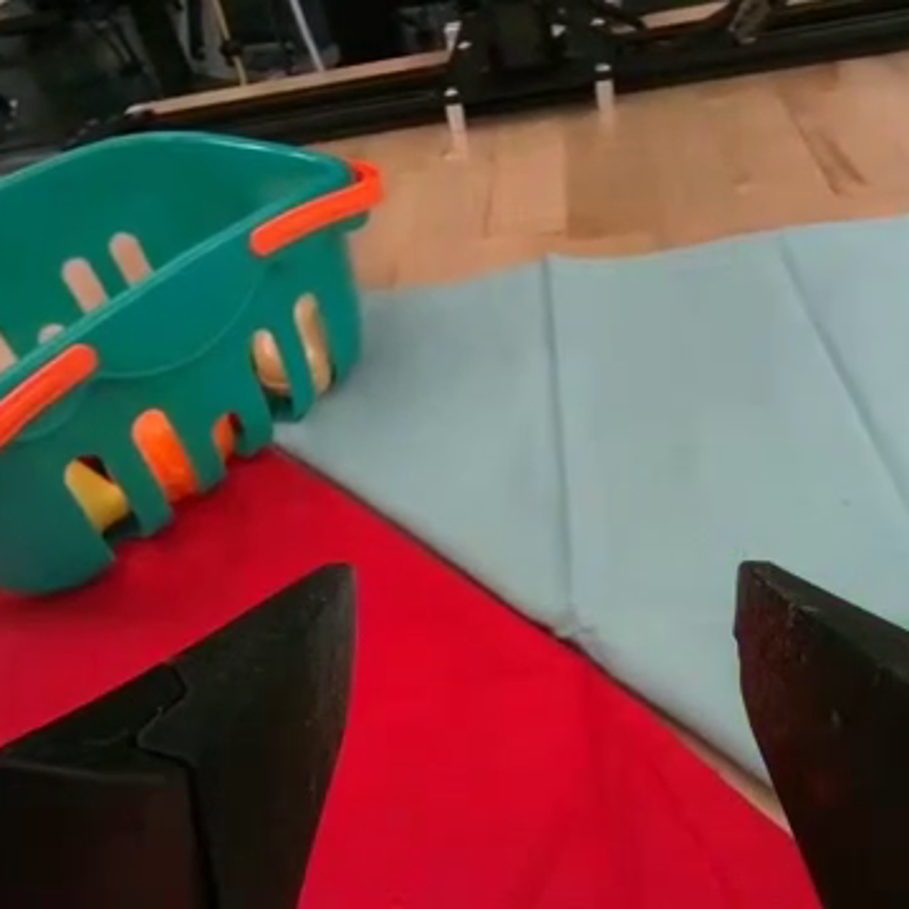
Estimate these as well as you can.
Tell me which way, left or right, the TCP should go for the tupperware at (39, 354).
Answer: left
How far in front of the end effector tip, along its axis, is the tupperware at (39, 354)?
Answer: 0.143 meters
